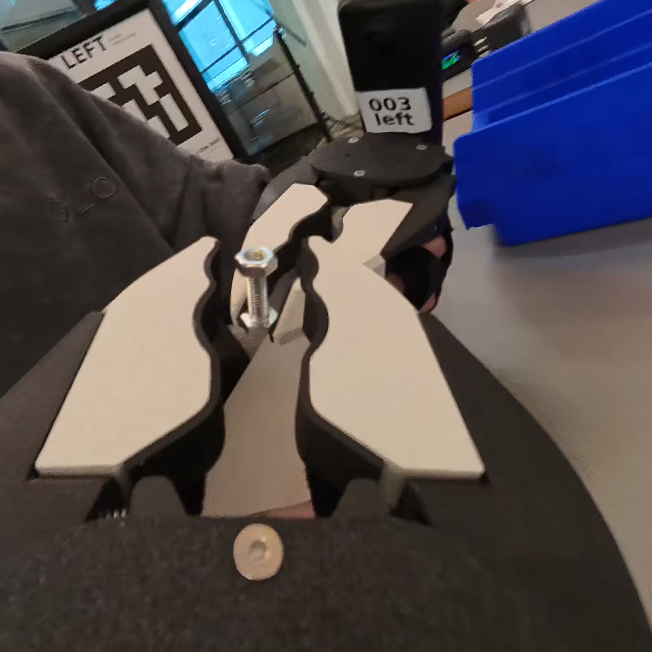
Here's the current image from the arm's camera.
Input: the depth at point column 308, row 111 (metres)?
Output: 4.342 m
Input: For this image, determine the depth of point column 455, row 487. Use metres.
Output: 0.068 m
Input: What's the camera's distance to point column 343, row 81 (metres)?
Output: 4.375 m
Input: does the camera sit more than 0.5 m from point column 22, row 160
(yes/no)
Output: no
